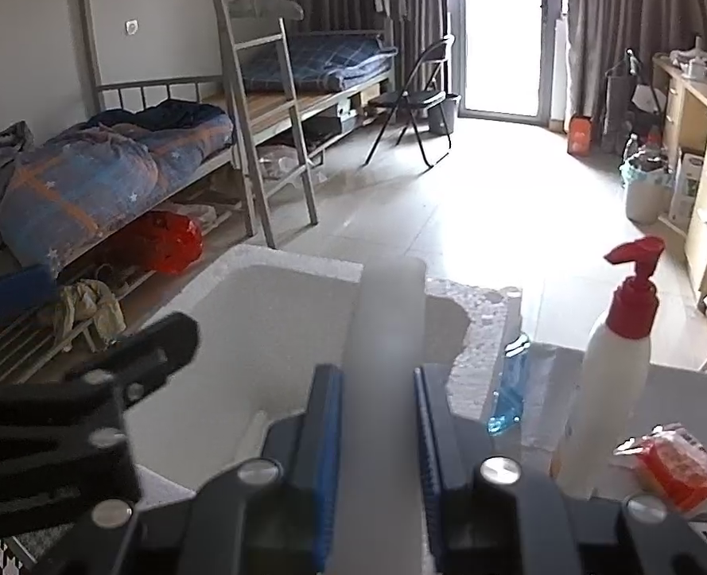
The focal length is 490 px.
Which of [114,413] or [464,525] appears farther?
[114,413]

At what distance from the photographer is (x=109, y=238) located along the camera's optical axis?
72.52 inches

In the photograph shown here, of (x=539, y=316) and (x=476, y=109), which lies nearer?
(x=539, y=316)

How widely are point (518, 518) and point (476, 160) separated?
10.020 ft

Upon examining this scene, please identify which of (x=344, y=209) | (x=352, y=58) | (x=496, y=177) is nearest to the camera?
(x=344, y=209)

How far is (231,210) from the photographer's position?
2250mm

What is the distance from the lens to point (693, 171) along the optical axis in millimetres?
1883

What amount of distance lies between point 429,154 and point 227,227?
1397mm

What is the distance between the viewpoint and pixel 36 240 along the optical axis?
3.636 ft

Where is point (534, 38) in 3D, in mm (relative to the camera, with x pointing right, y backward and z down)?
(1347, -3137, -1856)

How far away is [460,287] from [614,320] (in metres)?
0.087

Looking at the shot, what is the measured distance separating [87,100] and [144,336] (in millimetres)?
2675

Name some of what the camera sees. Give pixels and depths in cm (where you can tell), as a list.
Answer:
- white foam slab [386,388]: 11.7 cm
- blue bottle [509,388]
- red packet [678,459]: 28.7 cm

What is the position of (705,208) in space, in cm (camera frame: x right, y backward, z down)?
(137.5, -153.3, -28.7)

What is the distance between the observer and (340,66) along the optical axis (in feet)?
9.679

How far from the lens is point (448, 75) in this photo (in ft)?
11.000

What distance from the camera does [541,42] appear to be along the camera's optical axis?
10.186 feet

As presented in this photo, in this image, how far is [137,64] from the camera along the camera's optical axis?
246.3cm
